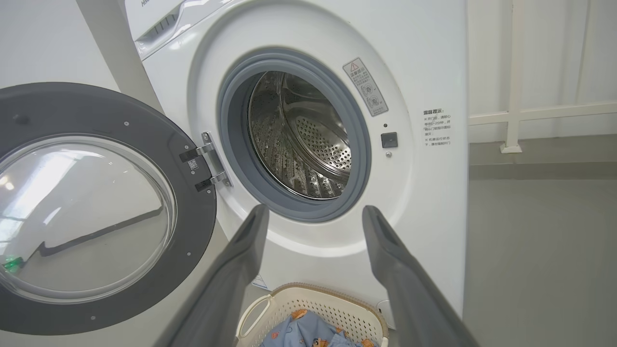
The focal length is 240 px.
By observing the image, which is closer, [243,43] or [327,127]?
[243,43]

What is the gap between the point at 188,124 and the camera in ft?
1.672

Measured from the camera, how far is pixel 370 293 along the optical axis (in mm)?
478

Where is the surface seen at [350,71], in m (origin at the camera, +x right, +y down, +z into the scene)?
(0.059, -0.137, 0.315)

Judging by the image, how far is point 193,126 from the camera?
0.516 meters

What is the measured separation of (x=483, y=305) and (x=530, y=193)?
515 millimetres

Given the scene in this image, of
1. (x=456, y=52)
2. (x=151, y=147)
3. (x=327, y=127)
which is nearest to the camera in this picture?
(x=456, y=52)

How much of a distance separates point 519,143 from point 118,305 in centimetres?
134.5

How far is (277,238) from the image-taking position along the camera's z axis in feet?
1.837

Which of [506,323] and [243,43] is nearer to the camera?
[243,43]

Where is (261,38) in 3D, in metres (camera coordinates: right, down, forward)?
(-0.067, -0.202, 0.352)

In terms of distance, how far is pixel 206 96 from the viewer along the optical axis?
471mm

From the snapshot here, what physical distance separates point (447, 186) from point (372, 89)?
0.524 ft

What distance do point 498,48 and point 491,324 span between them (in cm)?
88.3

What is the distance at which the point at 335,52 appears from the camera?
312 millimetres

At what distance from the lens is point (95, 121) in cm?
38.9

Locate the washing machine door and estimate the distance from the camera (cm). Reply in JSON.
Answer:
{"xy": [87, 212], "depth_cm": 39.8}

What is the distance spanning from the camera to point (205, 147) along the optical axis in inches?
20.27
